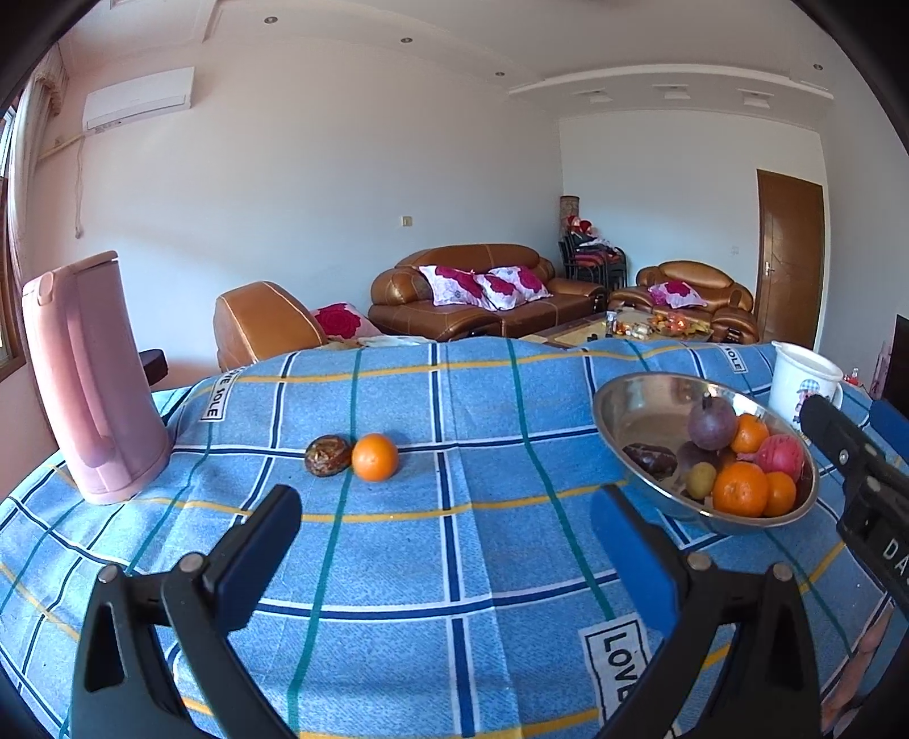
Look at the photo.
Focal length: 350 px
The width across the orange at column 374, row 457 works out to 1.4 inches.
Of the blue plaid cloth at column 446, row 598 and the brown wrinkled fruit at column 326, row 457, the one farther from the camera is the brown wrinkled fruit.
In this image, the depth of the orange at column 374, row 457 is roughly 10.0 inches.
